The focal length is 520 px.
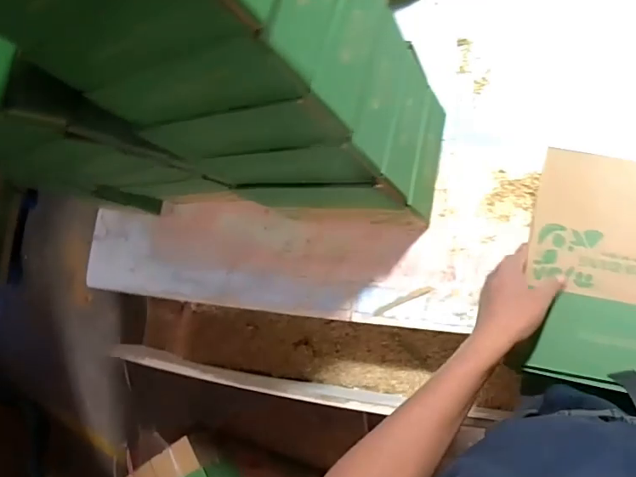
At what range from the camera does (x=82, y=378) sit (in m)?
2.087

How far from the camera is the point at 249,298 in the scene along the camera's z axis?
89.7 centimetres

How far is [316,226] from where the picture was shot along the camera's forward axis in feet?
2.813

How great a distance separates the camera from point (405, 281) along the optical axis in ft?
2.489

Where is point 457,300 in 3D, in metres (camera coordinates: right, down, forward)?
(0.198, 0.088, 0.717)

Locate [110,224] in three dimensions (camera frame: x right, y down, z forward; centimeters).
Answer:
(-47.4, -4.1, 109.9)

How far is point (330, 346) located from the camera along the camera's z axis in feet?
3.159

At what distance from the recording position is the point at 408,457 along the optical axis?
406 mm

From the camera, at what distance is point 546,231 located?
0.582 metres

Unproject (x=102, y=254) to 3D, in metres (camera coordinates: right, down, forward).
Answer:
(-0.494, 0.020, 1.100)

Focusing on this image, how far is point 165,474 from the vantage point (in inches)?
48.66

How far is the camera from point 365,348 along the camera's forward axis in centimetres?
92.9
